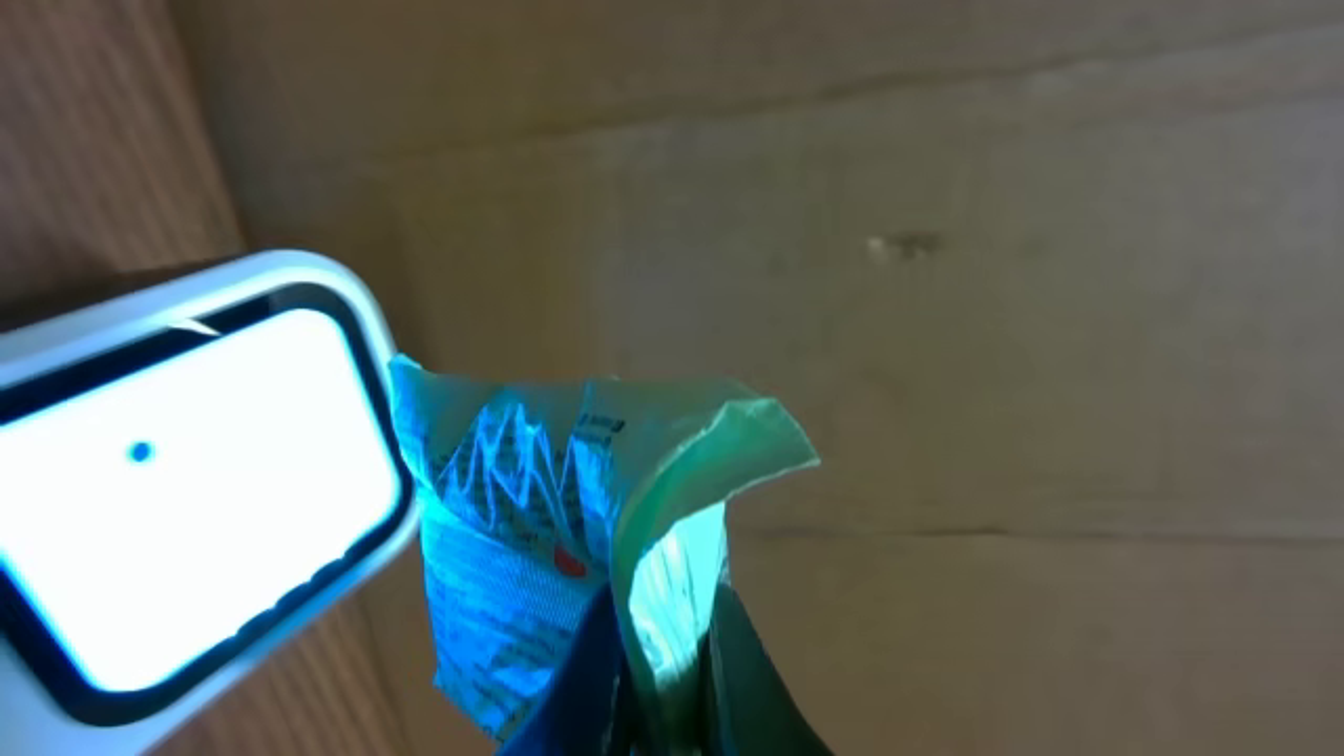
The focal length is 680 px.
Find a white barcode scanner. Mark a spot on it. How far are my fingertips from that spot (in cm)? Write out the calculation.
Where the fingertips would meet: pixel (664, 625), depth ≈ 9.5 cm
White barcode scanner: pixel (206, 502), depth ≈ 14.2 cm
Ahead = object depth - fingertip depth = 14.2 - 9.5 = 4.7 cm
Right of the fingertips ≈ -9.6 cm
Down from the fingertips ≈ -0.8 cm
Distance = √(ahead² + right² + down²) = √(4.7² + (-9.6)² + (-0.8)²) = 10.7 cm
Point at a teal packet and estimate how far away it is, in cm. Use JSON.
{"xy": [580, 475], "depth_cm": 9.8}
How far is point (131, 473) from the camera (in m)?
0.131
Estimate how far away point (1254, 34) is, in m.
0.171
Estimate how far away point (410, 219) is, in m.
0.248
